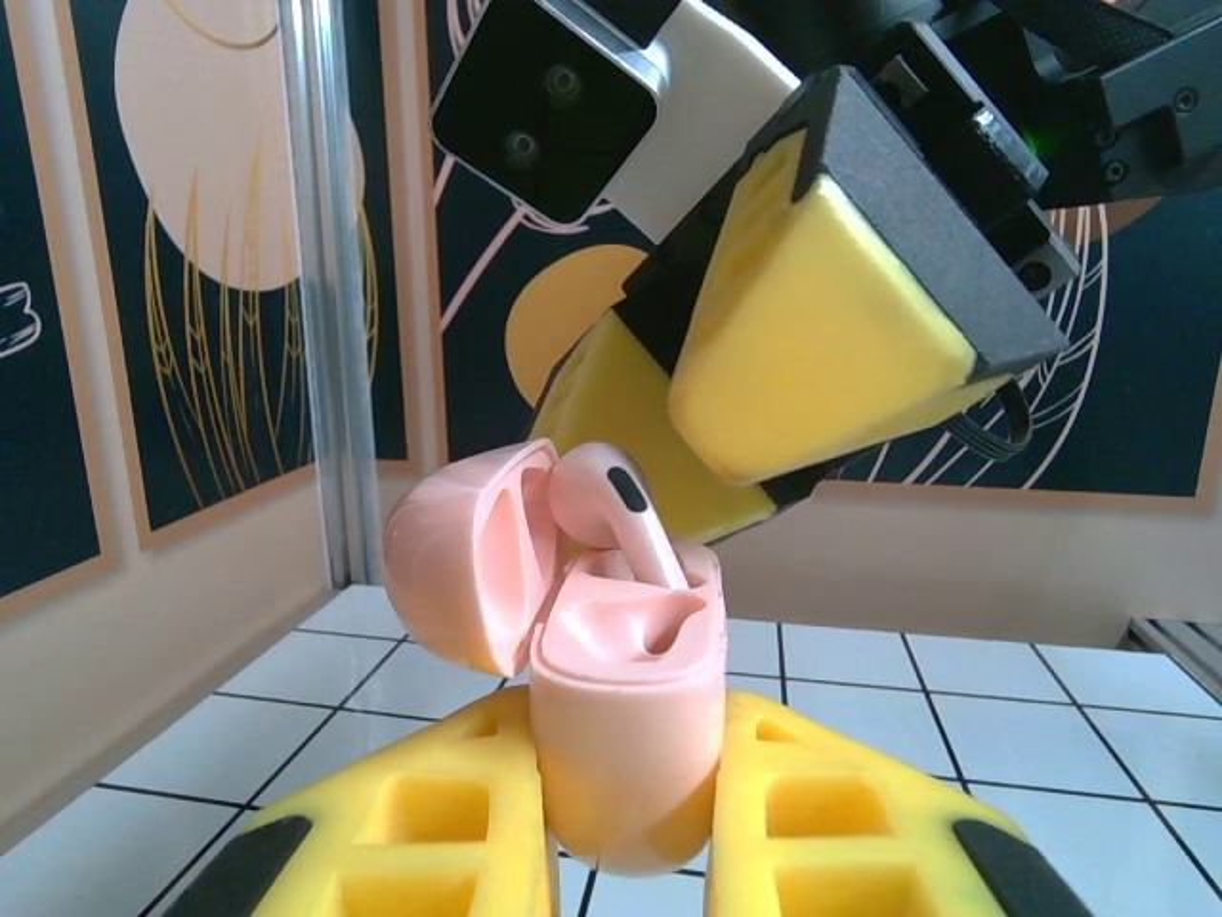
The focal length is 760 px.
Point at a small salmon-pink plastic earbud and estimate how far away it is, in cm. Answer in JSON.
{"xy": [600, 505], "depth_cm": 9.2}
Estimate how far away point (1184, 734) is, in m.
0.489
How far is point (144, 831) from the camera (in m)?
0.398
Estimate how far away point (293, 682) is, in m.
0.547
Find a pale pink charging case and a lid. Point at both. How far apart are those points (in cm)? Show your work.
Pale pink charging case: pixel (485, 587), depth ≈ 8.1 cm
Lid: pixel (472, 545), depth ≈ 7.9 cm
Difference across the image ≈ 0.5 cm
Depth difference = 8.1 - 7.9 = 0.2 cm
Straight-line distance = sqrt(difference across the image^2 + depth difference^2) = sqrt(0.5^2 + 0.2^2) = 0.5 cm
